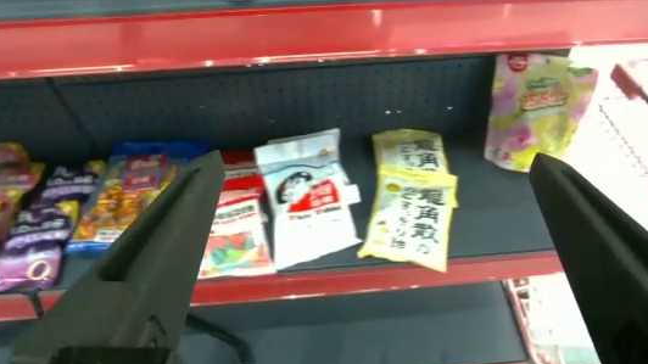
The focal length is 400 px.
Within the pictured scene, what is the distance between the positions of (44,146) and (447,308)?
0.927 metres

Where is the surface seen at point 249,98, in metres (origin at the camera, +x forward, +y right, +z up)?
(0.730, -0.134, 0.151)

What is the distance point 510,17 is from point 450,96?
444 mm

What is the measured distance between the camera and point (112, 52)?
1.030ft

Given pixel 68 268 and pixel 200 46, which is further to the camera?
pixel 68 268

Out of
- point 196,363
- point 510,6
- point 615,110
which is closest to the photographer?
point 510,6

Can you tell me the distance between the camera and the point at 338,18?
30.7cm

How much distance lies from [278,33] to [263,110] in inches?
17.54

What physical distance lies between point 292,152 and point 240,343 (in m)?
0.502

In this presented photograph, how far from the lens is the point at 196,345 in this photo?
945 mm

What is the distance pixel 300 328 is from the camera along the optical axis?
954 mm

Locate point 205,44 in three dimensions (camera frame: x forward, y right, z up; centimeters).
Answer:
(31.4, -9.1, 10.6)

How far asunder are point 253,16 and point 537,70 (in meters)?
0.531

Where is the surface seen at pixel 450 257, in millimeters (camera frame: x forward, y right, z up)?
(625, 199, -119)

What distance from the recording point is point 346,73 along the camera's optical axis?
70.2cm

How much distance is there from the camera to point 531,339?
89.8 centimetres

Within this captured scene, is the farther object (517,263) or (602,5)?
(517,263)

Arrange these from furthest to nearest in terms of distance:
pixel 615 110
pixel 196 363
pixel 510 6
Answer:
pixel 196 363 > pixel 615 110 > pixel 510 6

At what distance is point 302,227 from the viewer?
25.16 inches

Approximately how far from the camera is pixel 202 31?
31.0 centimetres

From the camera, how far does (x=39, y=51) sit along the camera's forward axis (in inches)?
12.37

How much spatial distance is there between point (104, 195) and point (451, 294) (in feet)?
2.571
